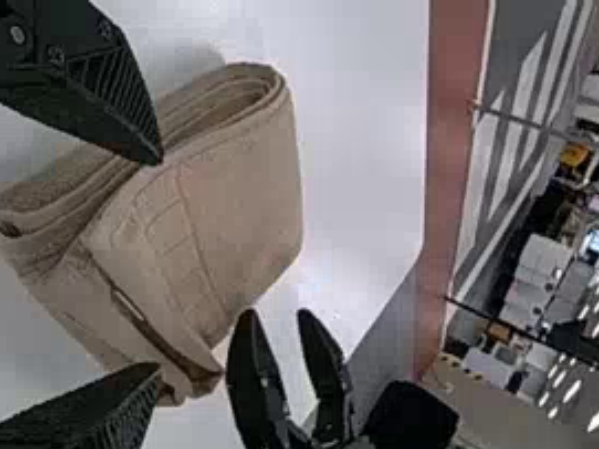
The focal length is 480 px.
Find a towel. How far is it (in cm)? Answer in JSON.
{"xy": [144, 248], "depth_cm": 28.3}
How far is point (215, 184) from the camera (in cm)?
31.1
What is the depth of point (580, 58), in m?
5.859
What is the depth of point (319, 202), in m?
0.508
